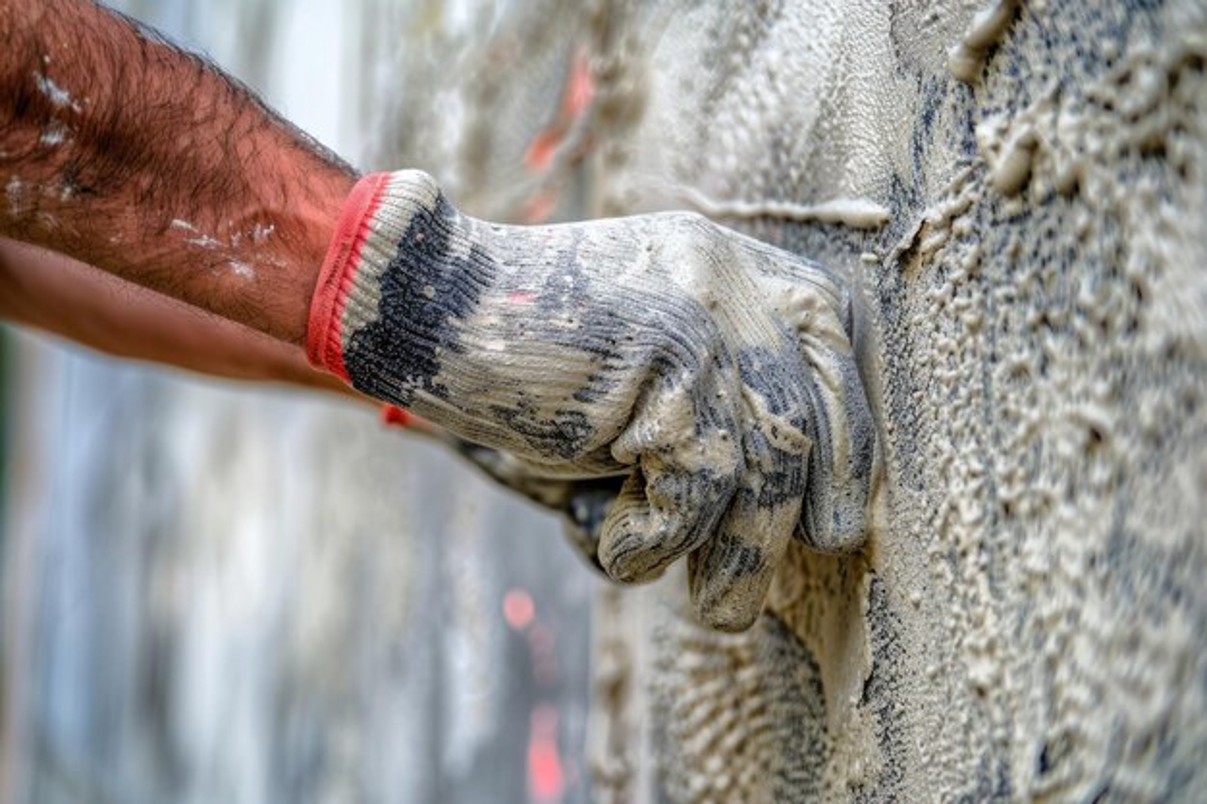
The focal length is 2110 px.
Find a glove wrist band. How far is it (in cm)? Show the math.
Location: (361, 261)
Edge pixels: (315, 365), (403, 170)
Apparent size = √((403 − 315)² + (365 − 170)²) = 214 px
Real size ≈ 7.6 cm
Depth = focal length × real size / apparent size = 2110 × 7.6 / 214 = 74.9 cm
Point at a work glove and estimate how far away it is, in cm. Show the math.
Location: (616, 373)
Edge pixels: (334, 245), (866, 488)
Apparent size = √((866 − 334)² + (488 − 245)²) = 585 px
Real size ≈ 20.9 cm
Depth = focal length × real size / apparent size = 2110 × 20.9 / 585 = 75.4 cm
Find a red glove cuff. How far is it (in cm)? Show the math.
Location: (340, 274)
Edge pixels: (317, 367), (369, 174)
Apparent size = √((369 − 317)² + (367 − 174)²) = 200 px
Real size ≈ 7.1 cm
Depth = focal length × real size / apparent size = 2110 × 7.1 / 200 = 74.9 cm
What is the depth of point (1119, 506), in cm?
64.3
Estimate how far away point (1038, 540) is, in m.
0.684
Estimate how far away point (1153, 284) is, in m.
0.626
